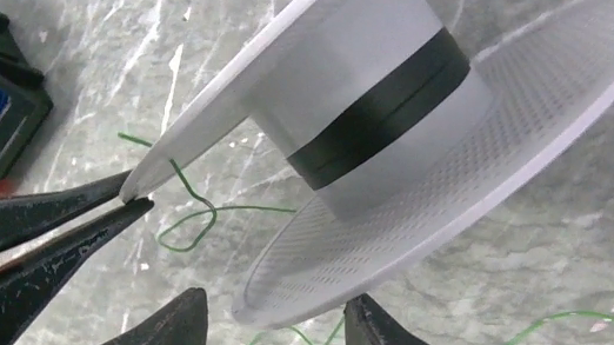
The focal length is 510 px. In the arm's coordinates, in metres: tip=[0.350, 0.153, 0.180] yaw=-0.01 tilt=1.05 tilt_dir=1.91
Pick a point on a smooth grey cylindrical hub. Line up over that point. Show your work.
Smooth grey cylindrical hub: at (372, 98)
Spot straight below the gripper: (307, 298)
Gap right in the picture ≈ 0.015 m
Gap up in the picture ≈ 0.068 m
Picture right, in the arm's axes = (cos(yaw), sin(yaw)) = (cos(-0.01), sin(-0.01)) = (1.000, -0.010)
Picture up, in the arm's axes = (-sin(yaw), cos(yaw)) = (0.010, 1.000)
Move = gap right × picture right + gap up × picture up = 0.015 × (1.000, -0.010) + 0.068 × (0.010, 1.000) = (0.016, 0.068) m
New position = tip + move = (0.350, 0.153) + (0.016, 0.068) = (0.366, 0.221) m
Length of the move = √(0.016² + 0.068²) = 0.070 m
Lined up already (within 0.02 m)? 0.070 ≥ 0.02, so no
